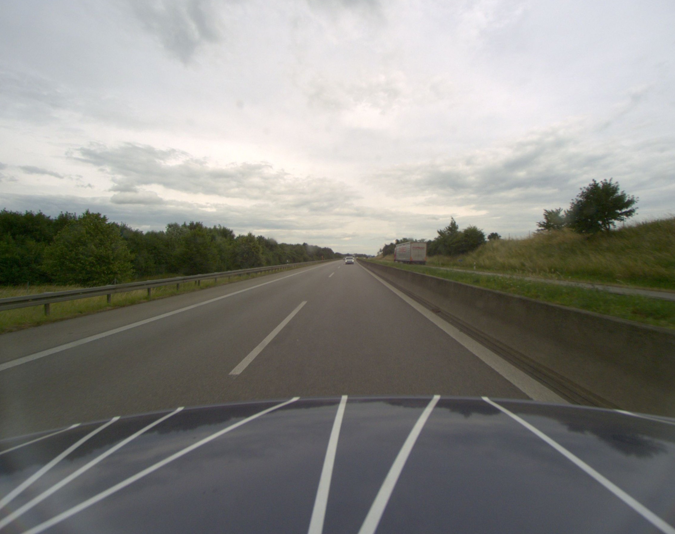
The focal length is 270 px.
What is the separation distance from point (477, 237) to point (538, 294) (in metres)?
50.7

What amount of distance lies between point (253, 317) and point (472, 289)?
19.7 feet

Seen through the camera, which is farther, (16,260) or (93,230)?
(16,260)

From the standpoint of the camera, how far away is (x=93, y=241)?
21.3 metres

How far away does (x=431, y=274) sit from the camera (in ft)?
37.2

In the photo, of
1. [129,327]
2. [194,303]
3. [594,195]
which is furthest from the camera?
[594,195]

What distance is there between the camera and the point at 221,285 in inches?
674

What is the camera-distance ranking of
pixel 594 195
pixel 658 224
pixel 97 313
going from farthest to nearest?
1. pixel 594 195
2. pixel 658 224
3. pixel 97 313

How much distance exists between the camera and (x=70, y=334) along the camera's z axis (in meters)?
6.76

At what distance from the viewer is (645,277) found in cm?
1727

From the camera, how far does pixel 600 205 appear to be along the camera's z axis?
24.2 metres

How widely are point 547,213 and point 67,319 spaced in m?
49.3

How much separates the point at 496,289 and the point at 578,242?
30.5 m

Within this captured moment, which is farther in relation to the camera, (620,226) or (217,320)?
(620,226)

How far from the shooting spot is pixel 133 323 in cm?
775

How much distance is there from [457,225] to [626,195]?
3822cm

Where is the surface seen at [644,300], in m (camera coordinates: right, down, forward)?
(12.33, 1.33, 10.61)

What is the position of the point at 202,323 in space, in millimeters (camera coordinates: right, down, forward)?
(-3575, 1499, 7402)

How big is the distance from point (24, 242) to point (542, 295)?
6387cm

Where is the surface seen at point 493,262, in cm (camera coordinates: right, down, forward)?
(2204, -66, 3785)

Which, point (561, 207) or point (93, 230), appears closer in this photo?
point (93, 230)

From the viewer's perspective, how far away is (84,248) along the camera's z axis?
67.2 ft

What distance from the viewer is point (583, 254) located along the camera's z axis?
24594mm
